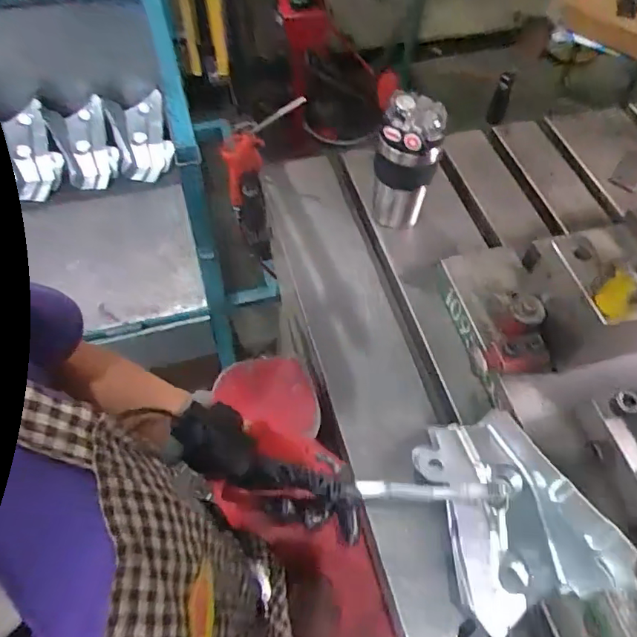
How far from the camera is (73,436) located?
241 millimetres

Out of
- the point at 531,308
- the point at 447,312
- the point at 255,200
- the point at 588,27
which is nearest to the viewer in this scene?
the point at 531,308

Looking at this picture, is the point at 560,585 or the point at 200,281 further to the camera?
the point at 200,281

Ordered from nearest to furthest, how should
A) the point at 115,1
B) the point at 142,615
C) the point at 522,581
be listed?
the point at 142,615 < the point at 522,581 < the point at 115,1

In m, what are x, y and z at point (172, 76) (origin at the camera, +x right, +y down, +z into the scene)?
(-0.315, -0.524, 1.116)

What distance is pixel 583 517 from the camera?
48.2 cm

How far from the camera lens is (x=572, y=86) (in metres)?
2.001

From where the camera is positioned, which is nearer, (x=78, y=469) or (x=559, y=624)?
(x=78, y=469)

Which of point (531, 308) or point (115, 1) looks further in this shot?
point (115, 1)

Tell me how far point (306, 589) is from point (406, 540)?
114mm

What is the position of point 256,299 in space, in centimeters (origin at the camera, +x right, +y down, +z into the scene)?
(-13.2, -4.0, 109.9)

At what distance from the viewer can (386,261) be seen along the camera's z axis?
0.700 meters

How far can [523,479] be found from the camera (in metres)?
0.527

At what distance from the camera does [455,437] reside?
570 millimetres

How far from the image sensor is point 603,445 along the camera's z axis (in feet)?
1.702

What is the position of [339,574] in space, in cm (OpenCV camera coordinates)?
(2.3, 28.0, 56.6)

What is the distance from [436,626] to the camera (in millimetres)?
492

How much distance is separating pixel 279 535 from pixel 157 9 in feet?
3.291

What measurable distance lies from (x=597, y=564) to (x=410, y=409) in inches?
9.10

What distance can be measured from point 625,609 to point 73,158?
124.2cm

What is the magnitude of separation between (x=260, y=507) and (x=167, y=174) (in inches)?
33.96

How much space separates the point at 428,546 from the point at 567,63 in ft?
6.573

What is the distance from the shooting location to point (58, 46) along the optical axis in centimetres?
109.8
